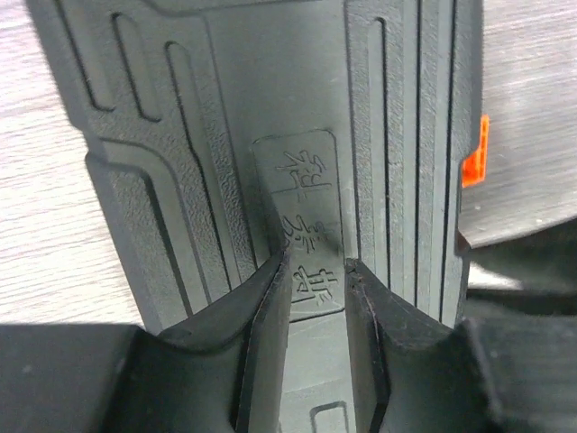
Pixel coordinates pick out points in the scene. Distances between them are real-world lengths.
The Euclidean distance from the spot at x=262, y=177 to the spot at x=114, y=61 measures 5.3 cm.
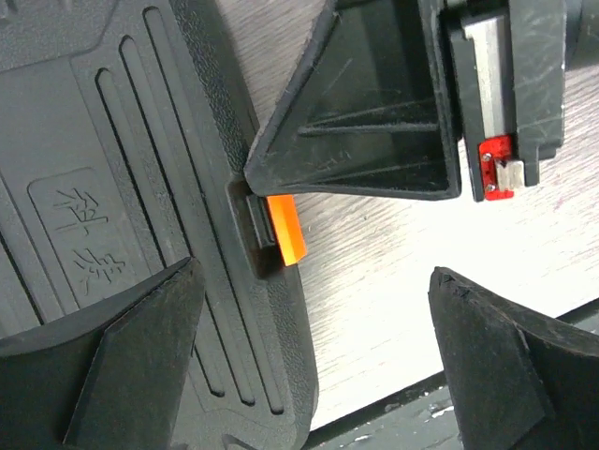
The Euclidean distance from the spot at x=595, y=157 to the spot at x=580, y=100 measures 3.5 cm.
